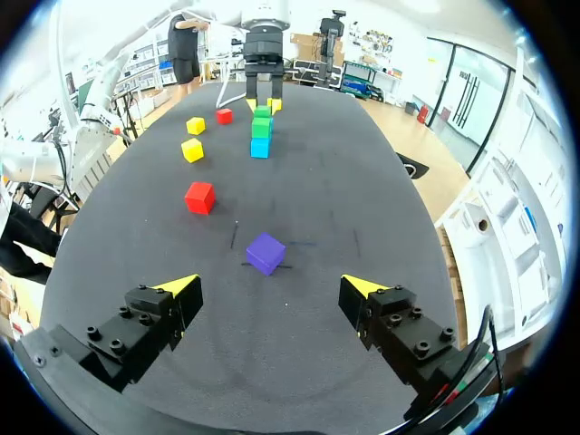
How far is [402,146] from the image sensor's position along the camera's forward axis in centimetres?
201.9

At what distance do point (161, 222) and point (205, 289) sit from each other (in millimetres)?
121

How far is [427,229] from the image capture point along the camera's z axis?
0.820 feet

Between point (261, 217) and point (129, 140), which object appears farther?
point (129, 140)

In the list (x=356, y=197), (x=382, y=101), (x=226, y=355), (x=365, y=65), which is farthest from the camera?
(x=382, y=101)

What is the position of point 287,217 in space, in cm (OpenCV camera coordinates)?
(1.2, 0.7, 25.5)

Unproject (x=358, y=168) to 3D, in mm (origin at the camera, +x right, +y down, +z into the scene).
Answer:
(151, -83, 335)

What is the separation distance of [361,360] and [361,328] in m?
0.126

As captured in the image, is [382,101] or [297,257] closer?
[297,257]

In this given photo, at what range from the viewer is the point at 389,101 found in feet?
10.724

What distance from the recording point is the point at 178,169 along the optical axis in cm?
30.8

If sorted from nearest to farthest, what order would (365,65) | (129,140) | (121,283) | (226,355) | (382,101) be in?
(226,355)
(121,283)
(129,140)
(365,65)
(382,101)

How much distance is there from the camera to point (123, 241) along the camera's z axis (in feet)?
0.687

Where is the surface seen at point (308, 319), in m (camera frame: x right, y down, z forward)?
(0.031, 0.111, 0.173)

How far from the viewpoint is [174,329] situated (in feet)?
0.215

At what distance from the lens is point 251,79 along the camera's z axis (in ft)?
1.016

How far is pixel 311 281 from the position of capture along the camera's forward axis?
0.200 metres

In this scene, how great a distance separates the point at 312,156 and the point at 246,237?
0.675ft

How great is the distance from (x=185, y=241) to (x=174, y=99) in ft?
12.454

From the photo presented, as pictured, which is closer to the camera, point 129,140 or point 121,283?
point 121,283

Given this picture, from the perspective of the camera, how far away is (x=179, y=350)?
138 mm

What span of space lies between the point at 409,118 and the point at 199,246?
434.5 cm

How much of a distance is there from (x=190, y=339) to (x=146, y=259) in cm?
11.7
